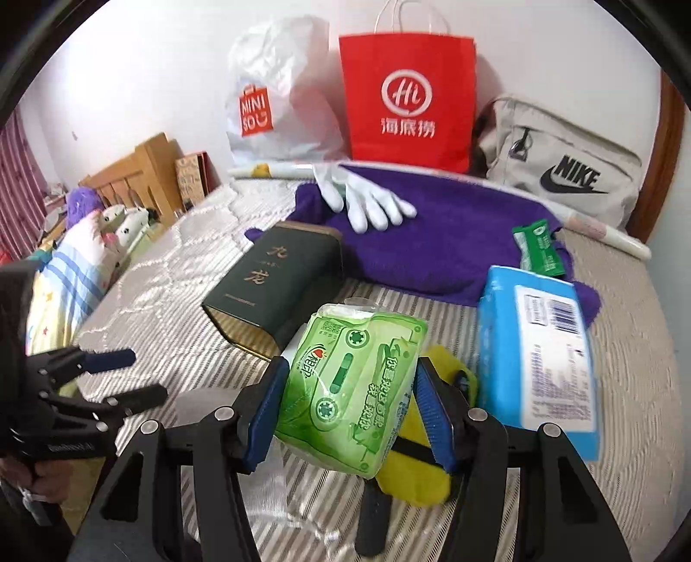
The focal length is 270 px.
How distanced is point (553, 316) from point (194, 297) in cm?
36.9

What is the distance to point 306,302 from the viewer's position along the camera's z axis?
0.210 meters

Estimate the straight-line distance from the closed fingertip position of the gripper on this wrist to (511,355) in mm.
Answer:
104

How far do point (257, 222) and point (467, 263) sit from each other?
0.303 meters

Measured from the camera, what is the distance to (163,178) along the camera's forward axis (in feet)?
2.331

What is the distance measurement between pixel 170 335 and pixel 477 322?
327mm

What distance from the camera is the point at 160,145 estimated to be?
64.4 cm

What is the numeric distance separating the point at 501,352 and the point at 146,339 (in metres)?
0.358

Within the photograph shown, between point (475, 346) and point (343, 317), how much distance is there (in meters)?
0.157

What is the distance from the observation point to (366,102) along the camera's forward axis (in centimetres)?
38.2

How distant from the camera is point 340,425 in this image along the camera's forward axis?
93 millimetres

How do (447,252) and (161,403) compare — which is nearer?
(161,403)

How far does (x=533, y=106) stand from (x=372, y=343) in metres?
0.477

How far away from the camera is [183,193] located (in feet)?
2.570

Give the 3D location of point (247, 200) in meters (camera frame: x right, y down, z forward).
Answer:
(-0.189, -0.170, 0.439)

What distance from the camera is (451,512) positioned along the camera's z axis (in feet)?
0.426

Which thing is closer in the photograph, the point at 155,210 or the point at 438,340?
the point at 438,340

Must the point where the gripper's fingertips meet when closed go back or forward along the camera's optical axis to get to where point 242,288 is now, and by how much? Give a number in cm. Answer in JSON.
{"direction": "forward", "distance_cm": 6.9}

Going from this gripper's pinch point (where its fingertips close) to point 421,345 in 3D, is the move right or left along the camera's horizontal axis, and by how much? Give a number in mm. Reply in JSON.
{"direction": "right", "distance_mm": 29}

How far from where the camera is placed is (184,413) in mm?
189

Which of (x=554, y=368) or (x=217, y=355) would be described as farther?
(x=217, y=355)

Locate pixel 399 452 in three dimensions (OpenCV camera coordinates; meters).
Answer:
(0.028, 0.094, 0.136)

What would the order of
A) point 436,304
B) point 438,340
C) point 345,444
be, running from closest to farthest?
point 345,444, point 438,340, point 436,304

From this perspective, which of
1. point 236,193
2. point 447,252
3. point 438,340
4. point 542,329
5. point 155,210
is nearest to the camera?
point 542,329

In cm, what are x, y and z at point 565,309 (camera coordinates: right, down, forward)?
(17.2, 1.2, 16.2)

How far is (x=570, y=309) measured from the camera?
0.530 ft

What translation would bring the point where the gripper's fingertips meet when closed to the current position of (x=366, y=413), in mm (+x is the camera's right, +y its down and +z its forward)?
(5, 9, -35)
